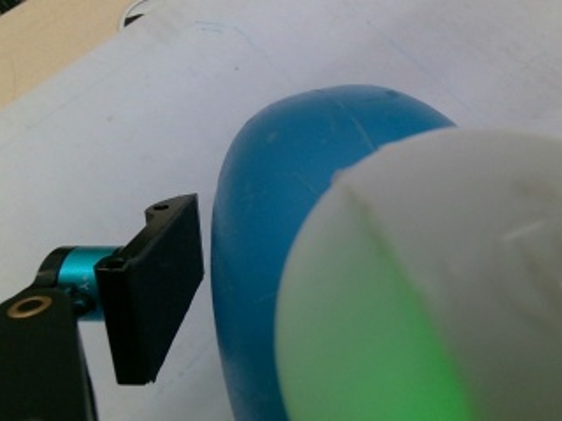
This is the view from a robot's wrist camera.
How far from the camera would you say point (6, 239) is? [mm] 230 mm from the camera.
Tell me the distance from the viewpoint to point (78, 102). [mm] That's 255 mm.
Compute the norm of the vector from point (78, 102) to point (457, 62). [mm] That's roughly 253 mm.
